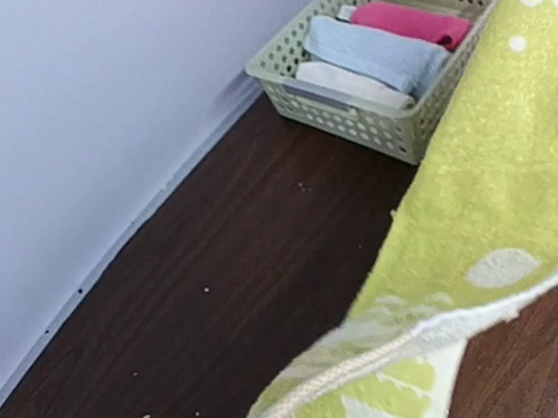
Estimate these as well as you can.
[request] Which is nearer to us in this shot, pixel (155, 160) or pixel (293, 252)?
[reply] pixel (293, 252)
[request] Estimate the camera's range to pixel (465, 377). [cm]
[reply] 31.0
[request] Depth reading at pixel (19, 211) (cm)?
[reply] 43.0
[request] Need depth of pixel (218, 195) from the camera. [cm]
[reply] 50.3
